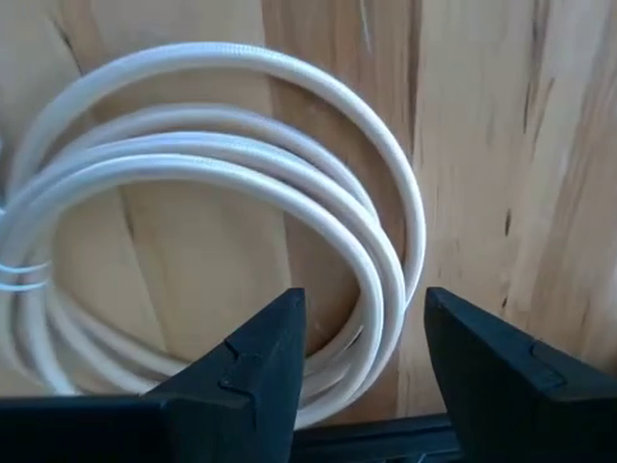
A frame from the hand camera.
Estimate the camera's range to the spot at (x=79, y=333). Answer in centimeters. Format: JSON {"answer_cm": 17.4}
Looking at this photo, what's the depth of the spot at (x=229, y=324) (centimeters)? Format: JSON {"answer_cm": 18.3}
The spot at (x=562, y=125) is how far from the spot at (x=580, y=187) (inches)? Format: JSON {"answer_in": 1.1}
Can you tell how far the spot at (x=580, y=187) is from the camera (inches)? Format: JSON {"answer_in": 6.1}
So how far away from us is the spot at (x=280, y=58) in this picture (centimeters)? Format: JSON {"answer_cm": 12.2}
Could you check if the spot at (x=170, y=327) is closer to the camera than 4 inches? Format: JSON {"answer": false}
